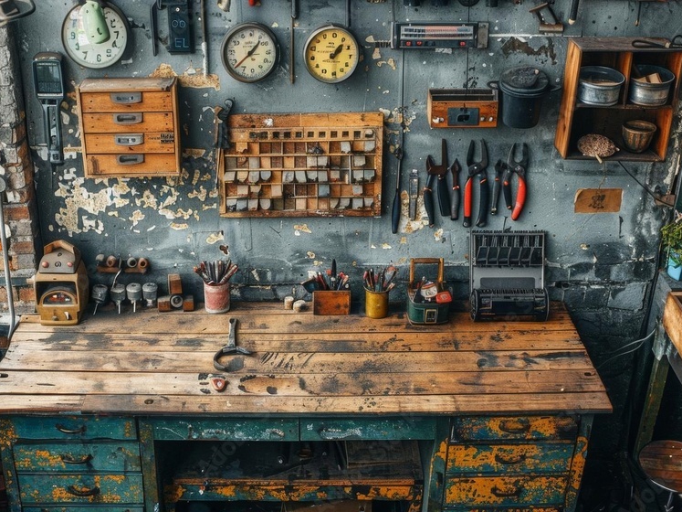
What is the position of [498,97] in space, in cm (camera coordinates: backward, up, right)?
(-384, 70, 70)

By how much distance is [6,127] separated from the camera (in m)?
3.70

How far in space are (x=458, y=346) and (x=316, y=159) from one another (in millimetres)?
1063

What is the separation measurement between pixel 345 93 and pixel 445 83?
1.48ft

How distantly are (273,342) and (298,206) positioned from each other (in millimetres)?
644

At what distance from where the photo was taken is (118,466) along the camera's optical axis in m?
3.62

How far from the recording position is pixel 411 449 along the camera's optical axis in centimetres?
403

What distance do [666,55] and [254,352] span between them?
2.21 metres

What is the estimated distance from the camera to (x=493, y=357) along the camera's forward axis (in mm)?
3853

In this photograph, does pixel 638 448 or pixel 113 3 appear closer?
pixel 113 3

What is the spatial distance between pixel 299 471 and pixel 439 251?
1245 mm

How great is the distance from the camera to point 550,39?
3819 mm

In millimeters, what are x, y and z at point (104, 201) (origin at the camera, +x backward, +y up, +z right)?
(-4017, 257, -1117)

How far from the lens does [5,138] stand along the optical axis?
371 centimetres

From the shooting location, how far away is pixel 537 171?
13.4ft

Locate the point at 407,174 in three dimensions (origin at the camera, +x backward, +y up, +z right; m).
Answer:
(-4.05, 0.38, 0.31)

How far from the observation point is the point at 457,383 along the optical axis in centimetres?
366

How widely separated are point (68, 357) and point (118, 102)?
3.71ft

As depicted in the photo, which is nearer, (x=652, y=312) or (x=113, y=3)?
(x=113, y=3)

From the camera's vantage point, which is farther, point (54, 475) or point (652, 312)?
point (652, 312)

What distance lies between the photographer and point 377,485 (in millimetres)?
3836
